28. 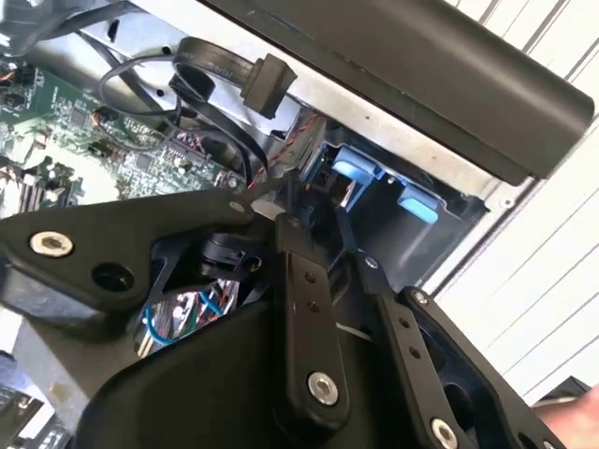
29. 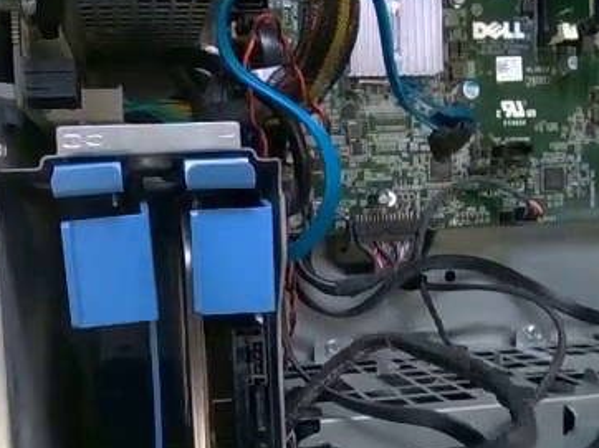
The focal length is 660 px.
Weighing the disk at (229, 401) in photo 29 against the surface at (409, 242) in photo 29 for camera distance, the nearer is the disk at (229, 401) in photo 29.
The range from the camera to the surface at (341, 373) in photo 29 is 0.279 m.
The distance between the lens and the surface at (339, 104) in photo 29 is 0.313 m.
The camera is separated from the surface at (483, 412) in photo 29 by 0.242 m.
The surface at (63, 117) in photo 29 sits 0.183 m from the camera.
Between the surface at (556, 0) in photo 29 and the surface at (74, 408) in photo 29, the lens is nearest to the surface at (74, 408) in photo 29.
